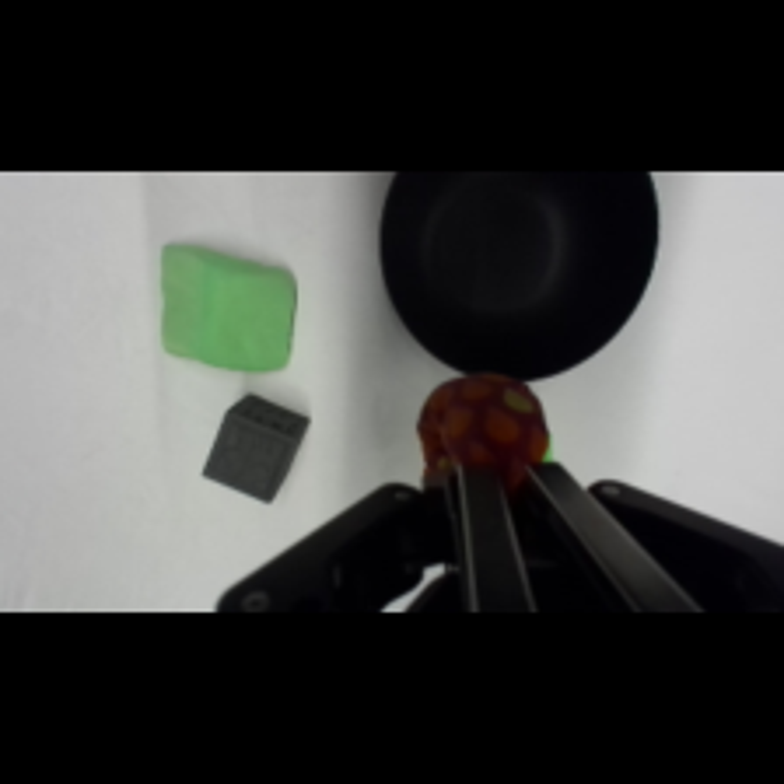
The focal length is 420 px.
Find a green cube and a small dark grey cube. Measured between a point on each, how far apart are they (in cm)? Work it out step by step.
Green cube: at (222, 313), depth ≈ 29.6 cm
Small dark grey cube: at (257, 446), depth ≈ 31.2 cm
Gap across the image ≈ 9.7 cm
Depth gap = 31.2 - 29.6 = 1.6 cm
Straight-line distance = sqrt(gap across the image^2 + depth gap^2) = sqrt(9.7^2 + 1.6^2) = 9.8 cm
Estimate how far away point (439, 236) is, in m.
0.322
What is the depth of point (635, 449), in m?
0.368
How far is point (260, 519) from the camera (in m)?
0.380
